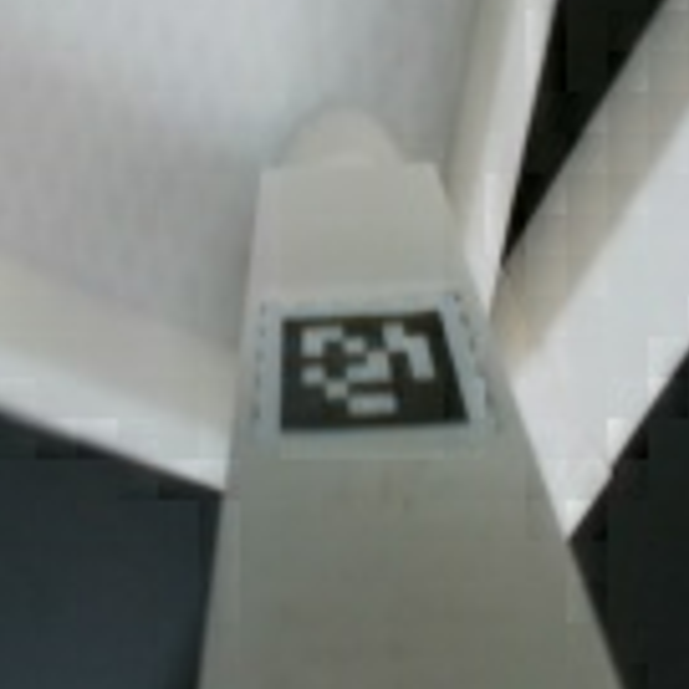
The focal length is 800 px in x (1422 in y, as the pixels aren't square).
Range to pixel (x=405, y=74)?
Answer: Approximately 16.8 cm.
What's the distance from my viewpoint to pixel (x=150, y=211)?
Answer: Approximately 17.3 cm.
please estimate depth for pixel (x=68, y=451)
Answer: Approximately 18.5 cm.
